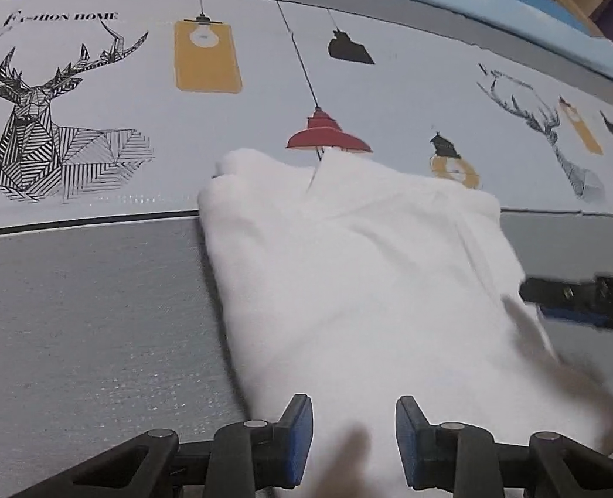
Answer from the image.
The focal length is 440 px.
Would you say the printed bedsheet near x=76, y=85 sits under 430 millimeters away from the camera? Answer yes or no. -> Yes
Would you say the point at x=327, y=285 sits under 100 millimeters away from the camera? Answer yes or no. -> No
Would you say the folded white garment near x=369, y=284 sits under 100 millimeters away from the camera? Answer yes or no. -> No
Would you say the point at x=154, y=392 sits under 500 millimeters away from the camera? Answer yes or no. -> Yes
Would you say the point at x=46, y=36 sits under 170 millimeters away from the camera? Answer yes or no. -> No
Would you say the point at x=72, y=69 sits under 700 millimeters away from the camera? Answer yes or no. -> Yes
